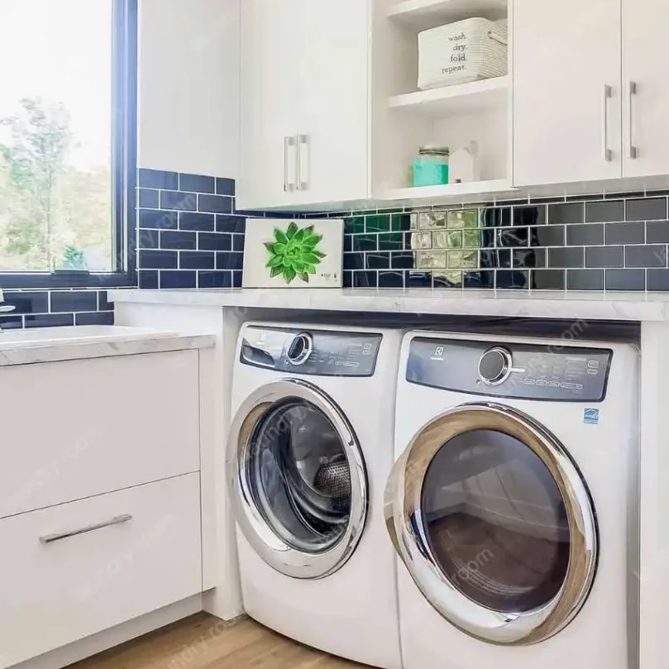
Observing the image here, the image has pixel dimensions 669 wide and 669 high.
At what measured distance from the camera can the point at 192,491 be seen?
2.30 m

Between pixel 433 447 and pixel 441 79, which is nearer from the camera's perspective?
pixel 433 447

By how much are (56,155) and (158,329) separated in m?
0.70

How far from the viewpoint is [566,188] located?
2.36 metres

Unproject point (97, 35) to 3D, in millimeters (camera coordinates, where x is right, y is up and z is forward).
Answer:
(-815, 1026, 2751)

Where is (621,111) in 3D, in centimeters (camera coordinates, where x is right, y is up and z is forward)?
(74, 58, 210)

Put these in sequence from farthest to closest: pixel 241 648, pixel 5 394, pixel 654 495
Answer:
pixel 241 648 → pixel 5 394 → pixel 654 495

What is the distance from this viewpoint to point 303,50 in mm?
2814

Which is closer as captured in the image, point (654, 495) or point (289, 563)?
point (654, 495)

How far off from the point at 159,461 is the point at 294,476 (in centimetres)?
38

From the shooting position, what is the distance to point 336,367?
2040 millimetres

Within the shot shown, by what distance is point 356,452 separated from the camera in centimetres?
199

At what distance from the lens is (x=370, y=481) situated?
1972 mm

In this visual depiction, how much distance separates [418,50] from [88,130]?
114cm

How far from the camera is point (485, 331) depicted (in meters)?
1.91

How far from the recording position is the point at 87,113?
2.72 meters

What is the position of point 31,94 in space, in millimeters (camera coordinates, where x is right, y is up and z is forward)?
(-978, 774, 2583)

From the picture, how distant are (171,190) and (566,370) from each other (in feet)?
5.66

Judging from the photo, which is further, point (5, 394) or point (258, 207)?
point (258, 207)

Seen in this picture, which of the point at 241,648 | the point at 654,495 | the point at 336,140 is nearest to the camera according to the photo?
the point at 654,495

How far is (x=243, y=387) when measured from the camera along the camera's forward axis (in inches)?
89.1

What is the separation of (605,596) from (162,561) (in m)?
1.19

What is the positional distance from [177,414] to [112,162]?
102cm
